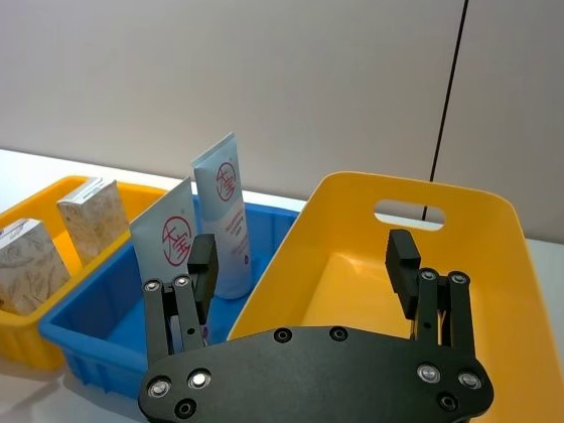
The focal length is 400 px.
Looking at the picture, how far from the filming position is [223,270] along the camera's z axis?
40.8 cm

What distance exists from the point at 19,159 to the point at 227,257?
1.913 ft

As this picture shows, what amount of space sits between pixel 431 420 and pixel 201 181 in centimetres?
28.1

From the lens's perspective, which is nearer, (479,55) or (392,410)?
(392,410)

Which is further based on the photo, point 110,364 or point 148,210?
point 110,364

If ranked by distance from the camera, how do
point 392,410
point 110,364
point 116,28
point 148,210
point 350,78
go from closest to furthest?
point 392,410 < point 148,210 < point 110,364 < point 350,78 < point 116,28

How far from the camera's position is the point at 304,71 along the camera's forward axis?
503 mm

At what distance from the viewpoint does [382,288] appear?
434 mm

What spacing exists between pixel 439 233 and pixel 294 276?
0.549 feet

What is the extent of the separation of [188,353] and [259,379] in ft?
0.079

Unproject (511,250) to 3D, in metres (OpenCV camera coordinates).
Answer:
(0.197, 0.033, 0.336)

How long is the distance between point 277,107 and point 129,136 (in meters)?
0.284

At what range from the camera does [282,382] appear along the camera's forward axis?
0.110 metres

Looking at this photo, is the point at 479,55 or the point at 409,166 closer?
the point at 479,55

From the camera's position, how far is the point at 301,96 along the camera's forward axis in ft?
1.719

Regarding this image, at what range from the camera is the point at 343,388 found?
0.349ft

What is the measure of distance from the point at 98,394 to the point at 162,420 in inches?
11.51

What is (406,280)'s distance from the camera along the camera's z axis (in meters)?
0.159

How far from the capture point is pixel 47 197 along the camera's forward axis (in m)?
0.499

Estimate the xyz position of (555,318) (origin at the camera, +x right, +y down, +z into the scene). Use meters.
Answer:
(0.281, 0.110, 0.402)

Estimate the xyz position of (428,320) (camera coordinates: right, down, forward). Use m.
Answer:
(0.052, 0.039, 0.141)

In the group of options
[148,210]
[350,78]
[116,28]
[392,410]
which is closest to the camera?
[392,410]

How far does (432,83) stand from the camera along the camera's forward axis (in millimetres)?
456
